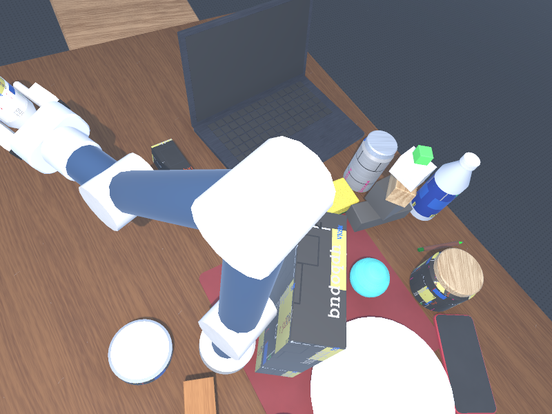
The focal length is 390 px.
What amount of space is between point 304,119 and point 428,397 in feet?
1.88

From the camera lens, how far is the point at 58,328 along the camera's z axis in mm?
564

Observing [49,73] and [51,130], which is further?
[49,73]

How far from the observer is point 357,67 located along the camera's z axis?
2.13 metres

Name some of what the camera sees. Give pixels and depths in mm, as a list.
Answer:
- jar [446, 279]: 620 mm
- pen [439, 246]: 757 mm
- bottle [444, 187]: 699 mm

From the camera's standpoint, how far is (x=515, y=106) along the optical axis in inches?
88.02

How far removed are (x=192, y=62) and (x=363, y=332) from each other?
54.4cm

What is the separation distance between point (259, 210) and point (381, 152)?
0.53 meters

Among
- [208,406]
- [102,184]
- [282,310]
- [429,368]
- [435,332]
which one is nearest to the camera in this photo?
[102,184]

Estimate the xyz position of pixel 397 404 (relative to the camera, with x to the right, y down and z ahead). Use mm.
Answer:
(186, 304, 598)

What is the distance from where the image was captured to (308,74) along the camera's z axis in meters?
0.94

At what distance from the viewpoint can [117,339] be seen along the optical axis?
540mm

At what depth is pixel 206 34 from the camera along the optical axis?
0.67 m

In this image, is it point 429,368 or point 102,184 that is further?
point 429,368

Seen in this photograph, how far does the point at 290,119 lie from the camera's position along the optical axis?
84.1 centimetres

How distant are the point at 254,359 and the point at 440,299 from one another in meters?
0.32

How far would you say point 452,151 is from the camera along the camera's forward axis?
1949 millimetres

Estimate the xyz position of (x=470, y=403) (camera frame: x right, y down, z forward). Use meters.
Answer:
(0.308, 0.312, 0.618)
